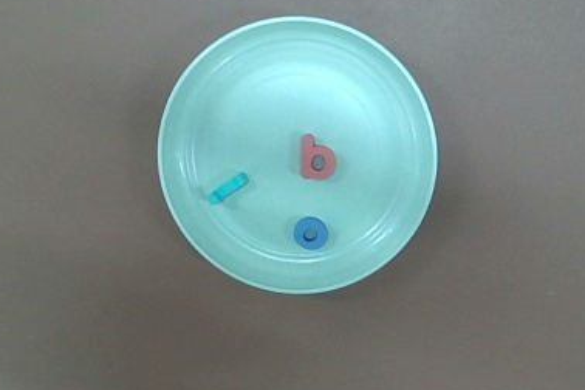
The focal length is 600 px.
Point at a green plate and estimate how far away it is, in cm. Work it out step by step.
Pixel: (280, 81)
Opposite edges: (158, 155), (437, 155)
Size in pixels = 437 - 158 = 279 px
True size ≈ 19.6 cm
Distance = focal length × true size / size in pixels = 600 × 19.6 / 279 = 42.2 cm
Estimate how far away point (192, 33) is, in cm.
42.8
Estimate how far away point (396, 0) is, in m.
0.407
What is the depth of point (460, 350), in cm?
48.0
